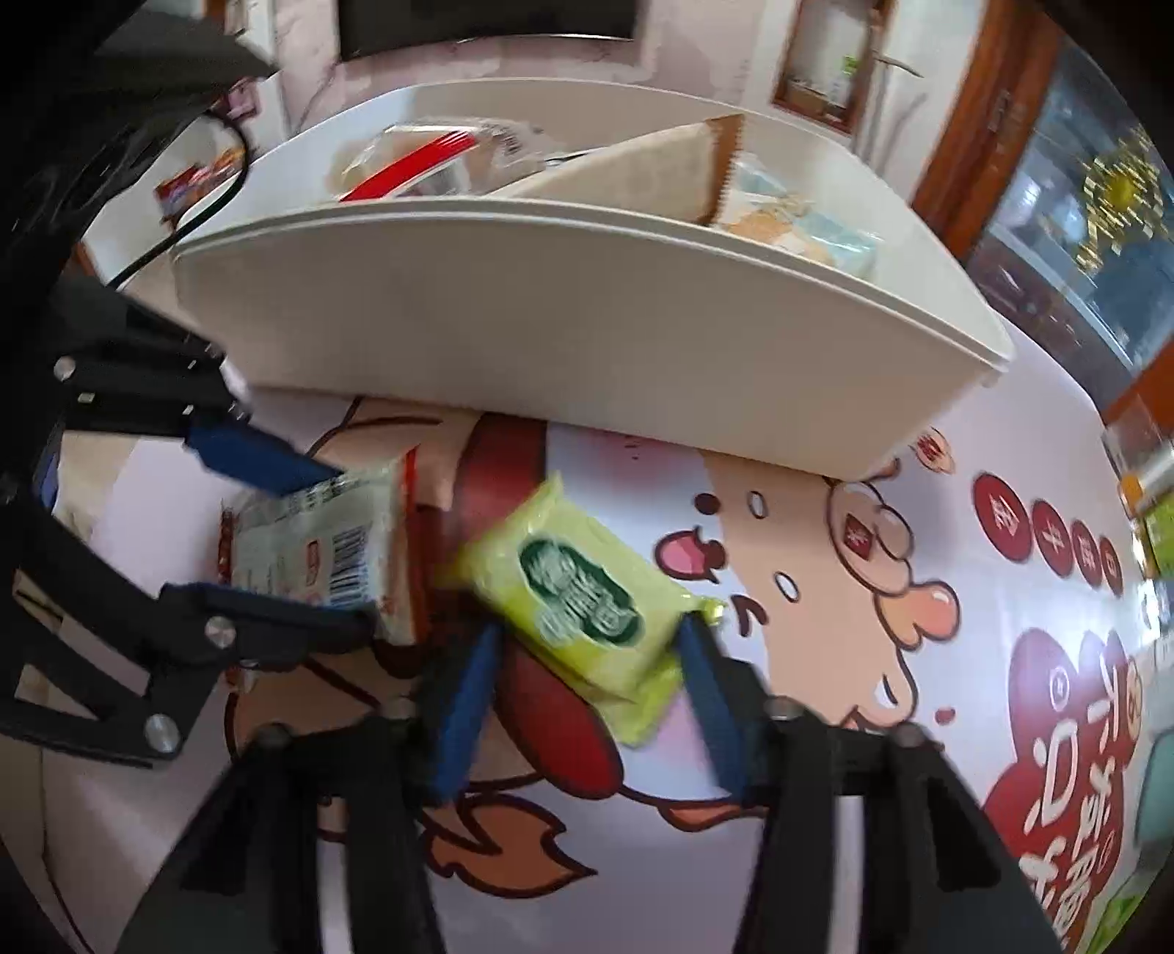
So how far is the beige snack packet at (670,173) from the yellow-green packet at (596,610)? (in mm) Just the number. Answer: 141
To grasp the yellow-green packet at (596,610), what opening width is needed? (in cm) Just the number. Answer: 3.7
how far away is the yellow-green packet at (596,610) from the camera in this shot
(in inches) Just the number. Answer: 4.6
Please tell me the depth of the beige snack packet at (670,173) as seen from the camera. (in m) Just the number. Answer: 0.119
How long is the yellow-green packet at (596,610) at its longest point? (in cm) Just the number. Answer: 5.7
